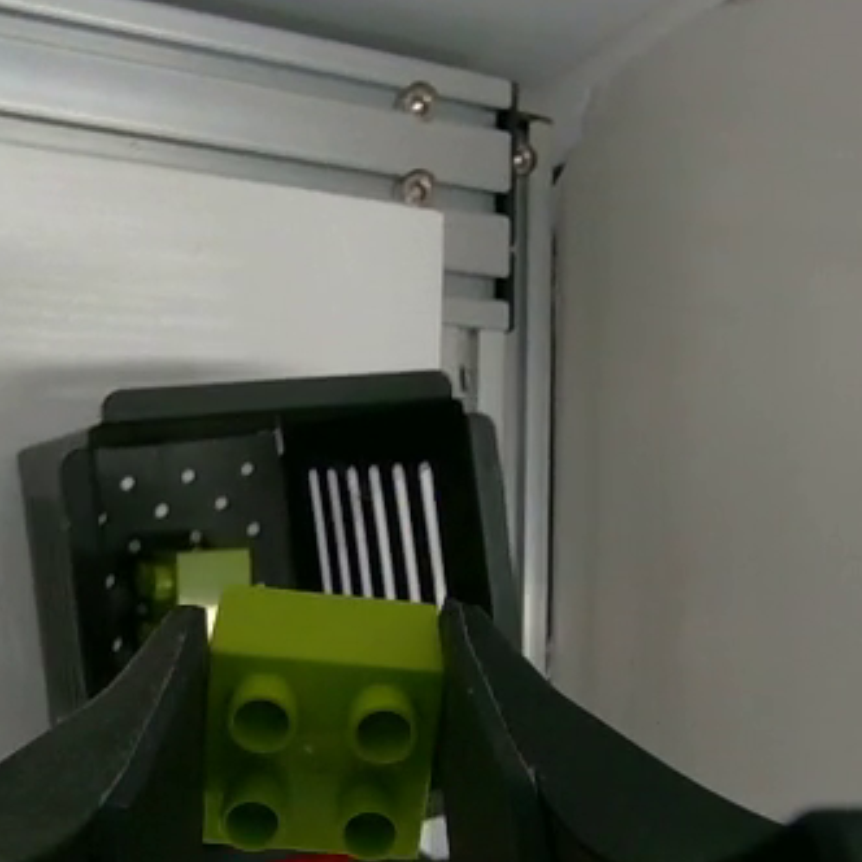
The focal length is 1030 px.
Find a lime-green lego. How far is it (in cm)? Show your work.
Position in the image: (323, 704)
Opposite edges: (310, 851), (332, 597)
Span in the image = sqrt((332 - 310)^2 + (851 - 597)^2) = 255 px
Real span: about 3.2 cm
Distance = focal length * real span / span in the image = 1030 * 3.2 / 255 = 12.9 cm
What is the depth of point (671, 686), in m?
0.33
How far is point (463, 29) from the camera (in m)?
0.33
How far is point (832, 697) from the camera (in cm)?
27.2
